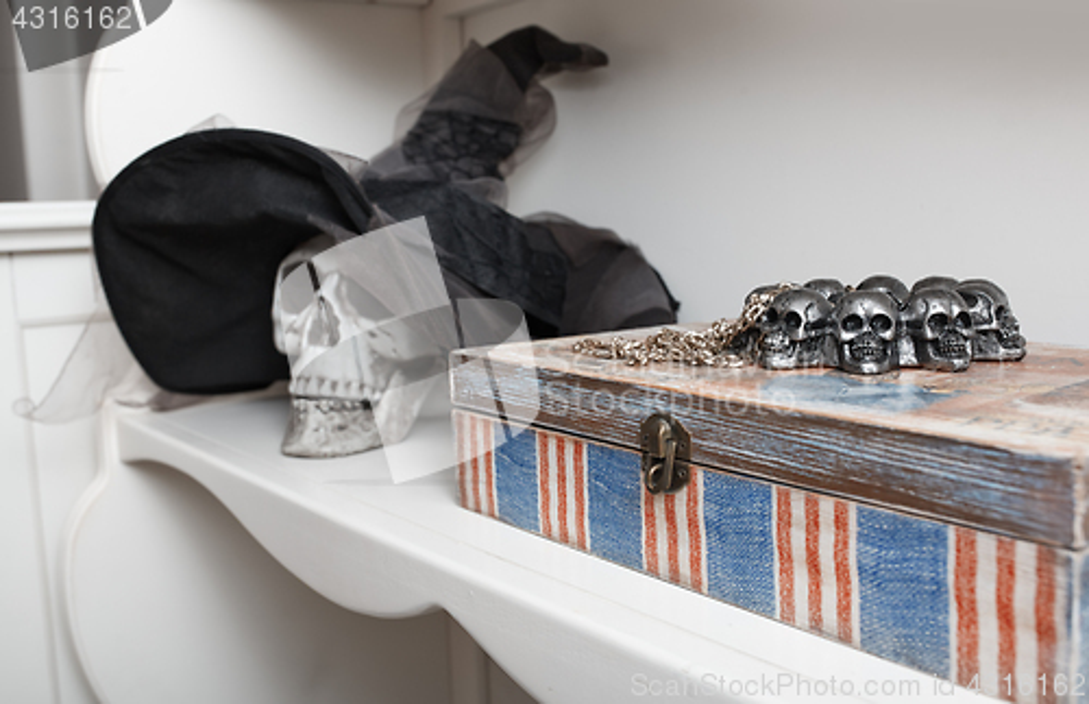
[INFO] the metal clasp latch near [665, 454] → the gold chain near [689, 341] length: 89 millimetres
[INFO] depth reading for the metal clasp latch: 518 millimetres
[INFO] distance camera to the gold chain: 589 millimetres
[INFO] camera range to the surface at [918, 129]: 696 millimetres
